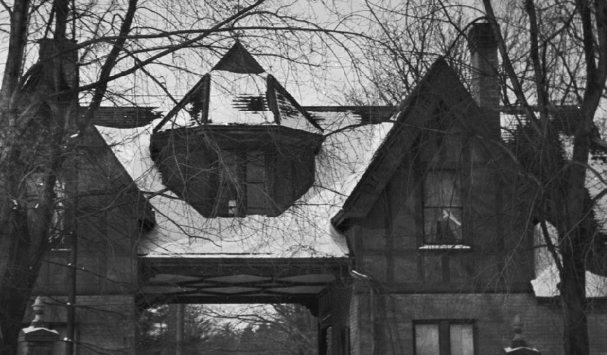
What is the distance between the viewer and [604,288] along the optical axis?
2614 centimetres

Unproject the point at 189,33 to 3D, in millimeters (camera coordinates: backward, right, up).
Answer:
(-15325, -1489, 1882)

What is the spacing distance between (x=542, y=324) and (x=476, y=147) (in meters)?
4.58

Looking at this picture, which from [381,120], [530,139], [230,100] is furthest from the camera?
[230,100]

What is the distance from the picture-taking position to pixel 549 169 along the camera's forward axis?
1986 centimetres

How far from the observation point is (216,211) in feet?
48.6

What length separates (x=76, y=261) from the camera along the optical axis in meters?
26.9

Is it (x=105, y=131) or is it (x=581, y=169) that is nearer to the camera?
(x=581, y=169)

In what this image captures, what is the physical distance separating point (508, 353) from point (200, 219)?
958 cm

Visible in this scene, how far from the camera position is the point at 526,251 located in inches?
950

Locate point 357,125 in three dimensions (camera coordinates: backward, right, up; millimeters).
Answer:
(-18364, 833, 799)

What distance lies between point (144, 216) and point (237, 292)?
1402cm

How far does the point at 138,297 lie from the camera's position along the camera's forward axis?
1096 inches

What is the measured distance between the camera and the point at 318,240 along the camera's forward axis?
2806 centimetres

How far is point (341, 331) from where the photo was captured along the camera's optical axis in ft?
100

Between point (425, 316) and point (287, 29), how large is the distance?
14.2m

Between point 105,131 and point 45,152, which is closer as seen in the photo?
point 45,152

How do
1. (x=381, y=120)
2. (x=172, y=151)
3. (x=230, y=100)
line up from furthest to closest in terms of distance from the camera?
(x=230, y=100), (x=381, y=120), (x=172, y=151)

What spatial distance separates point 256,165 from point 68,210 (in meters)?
9.99

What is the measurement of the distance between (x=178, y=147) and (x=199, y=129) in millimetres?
2587

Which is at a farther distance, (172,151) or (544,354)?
(544,354)

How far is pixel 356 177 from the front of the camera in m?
29.2

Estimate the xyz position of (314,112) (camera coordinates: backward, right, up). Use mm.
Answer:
(-33620, 318, 1858)
